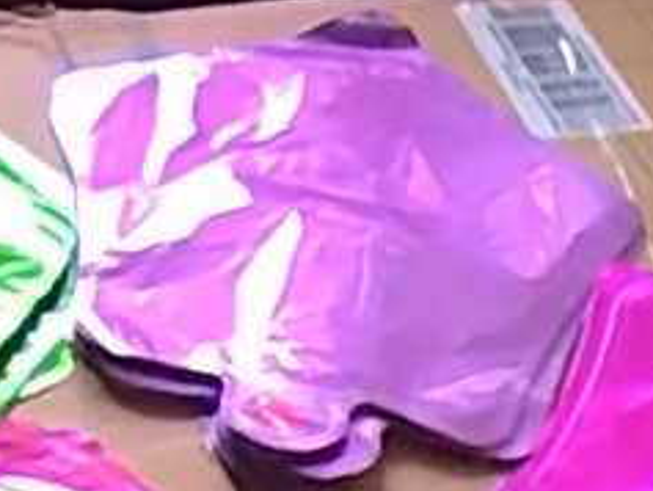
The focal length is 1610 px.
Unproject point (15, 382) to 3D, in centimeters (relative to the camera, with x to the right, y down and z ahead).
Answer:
(-11.4, 5.0, 58.4)

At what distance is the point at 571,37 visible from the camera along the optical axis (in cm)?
79.9

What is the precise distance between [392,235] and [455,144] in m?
0.075

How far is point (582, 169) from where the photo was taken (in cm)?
72.7

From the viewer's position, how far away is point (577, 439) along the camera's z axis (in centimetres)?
59.4

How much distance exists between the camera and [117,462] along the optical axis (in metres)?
0.565

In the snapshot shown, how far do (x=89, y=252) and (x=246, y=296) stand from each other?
0.220 feet

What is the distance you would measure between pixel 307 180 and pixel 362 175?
0.027m

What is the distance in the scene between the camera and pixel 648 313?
660 mm

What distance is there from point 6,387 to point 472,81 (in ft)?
0.984

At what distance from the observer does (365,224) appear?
2.194ft

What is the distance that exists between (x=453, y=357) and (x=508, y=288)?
53 mm

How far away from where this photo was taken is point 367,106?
731 millimetres

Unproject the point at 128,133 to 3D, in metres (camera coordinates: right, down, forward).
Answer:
(-0.084, -0.047, 0.685)

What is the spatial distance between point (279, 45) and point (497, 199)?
0.132 metres

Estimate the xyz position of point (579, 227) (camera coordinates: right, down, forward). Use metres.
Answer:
(0.108, -0.007, 0.694)

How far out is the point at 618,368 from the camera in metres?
0.623

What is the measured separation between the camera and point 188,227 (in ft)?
2.142
